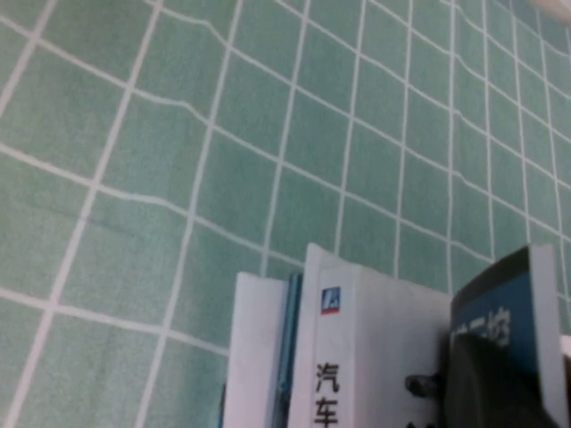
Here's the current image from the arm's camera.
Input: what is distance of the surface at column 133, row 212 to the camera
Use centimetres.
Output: About 21.7 cm from the camera.
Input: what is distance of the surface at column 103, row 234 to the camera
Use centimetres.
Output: About 20.8 cm from the camera.
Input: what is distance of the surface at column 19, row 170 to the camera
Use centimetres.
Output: About 19.8 cm from the camera.
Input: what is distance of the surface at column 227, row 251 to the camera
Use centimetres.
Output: About 23.4 cm from the camera.
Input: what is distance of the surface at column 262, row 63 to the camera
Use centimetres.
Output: About 28.1 cm from the camera.
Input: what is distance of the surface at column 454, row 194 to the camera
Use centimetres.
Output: About 33.3 cm from the camera.
